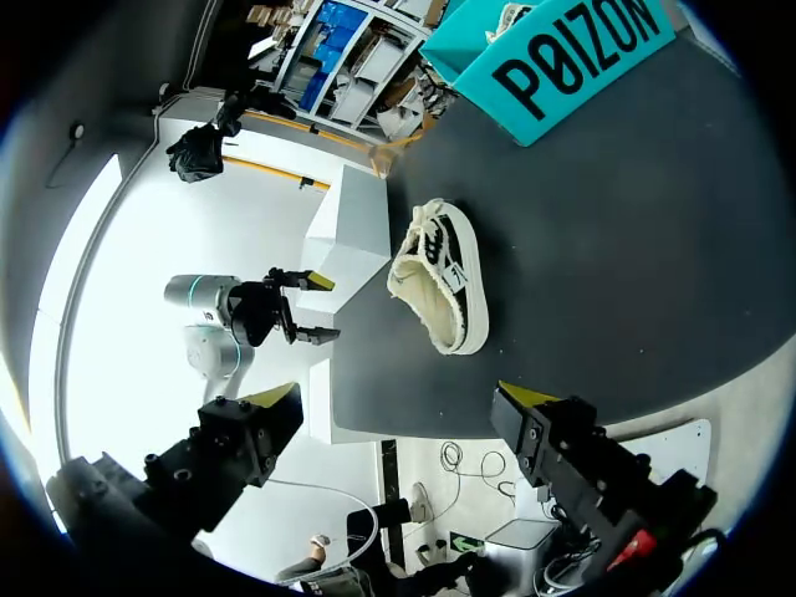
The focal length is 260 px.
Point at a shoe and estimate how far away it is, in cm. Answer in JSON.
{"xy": [440, 285], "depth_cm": 31.7}
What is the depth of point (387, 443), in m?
1.655
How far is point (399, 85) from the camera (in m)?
1.950
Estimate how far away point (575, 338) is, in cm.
22.9
